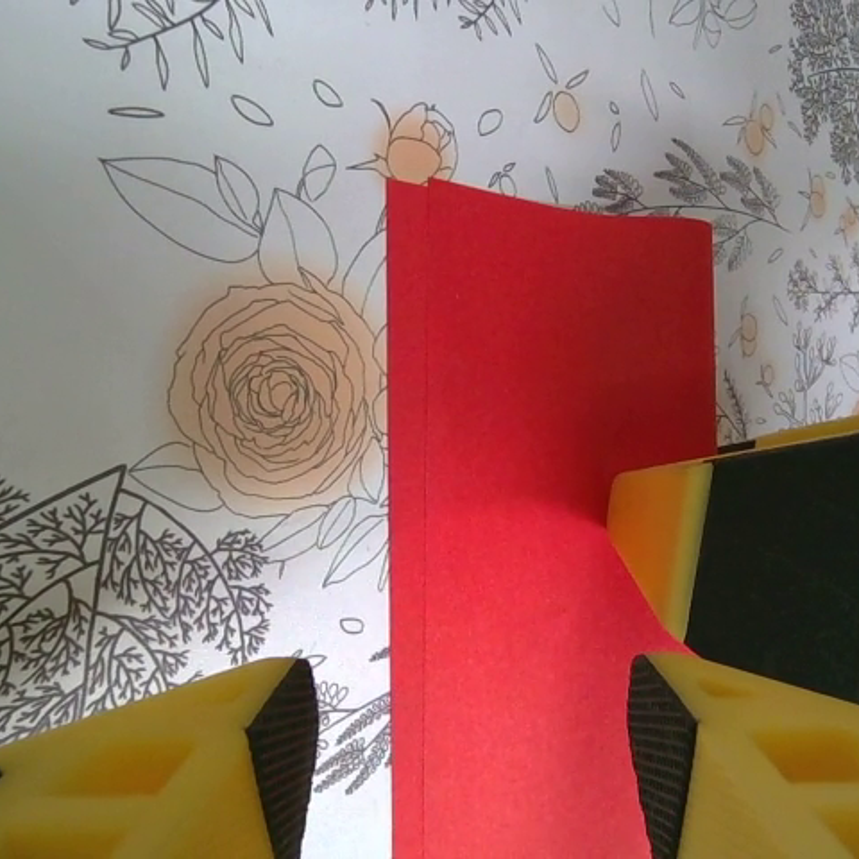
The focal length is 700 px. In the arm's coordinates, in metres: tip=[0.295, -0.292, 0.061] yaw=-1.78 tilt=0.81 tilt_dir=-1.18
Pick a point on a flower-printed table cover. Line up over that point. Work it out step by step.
Flower-printed table cover: at (133, 197)
Where the gripper would land: (309, 614)
Gap right in the image ≈ -0.030 m
Gap up in the image ≈ 0.070 m
Image right, in the arm's axes = (cos(yaw), sin(yaw)) = (cos(-1.78), sin(-1.78)) = (-0.208, -0.978)
Image up, in the arm's axes = (-sin(yaw), cos(yaw)) = (0.978, -0.208)
Move = gap right × image right + gap up × image up = -0.030 × (-0.208, -0.978) + 0.070 × (0.978, -0.208) = (0.075, 0.015) m
Target = tip + move = (0.295, -0.292) + (0.075, 0.015) = (0.370, -0.277) m
Length of the move = √(0.075² + 0.015²) = 0.076 m
Lined up before the move (within 0.02 m)? 0.076 ≥ 0.02, so no
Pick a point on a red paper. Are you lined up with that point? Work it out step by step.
Red paper: at (553, 344)
Where the gripper would land: (309, 614)
Gap right in the image ≈ 0.062 m
Gap up in the image ≈ 0.052 m
Image right, in the arm's axes = (cos(yaw), sin(yaw)) = (cos(-1.78), sin(-1.78)) = (-0.208, -0.978)
Image up, in the arm's axes = (-sin(yaw), cos(yaw)) = (0.978, -0.208)
Move = gap right × image right + gap up × image up = 0.062 × (-0.208, -0.978) + 0.052 × (0.978, -0.208) = (0.038, -0.071) m
Target = tip + move = (0.295, -0.292) + (0.038, -0.071) = (0.333, -0.363) m
Length of the move = √(0.038² + (-0.071)²) = 0.081 m
Lined up (within 0.02 m)? 0.081 ≥ 0.02, so no
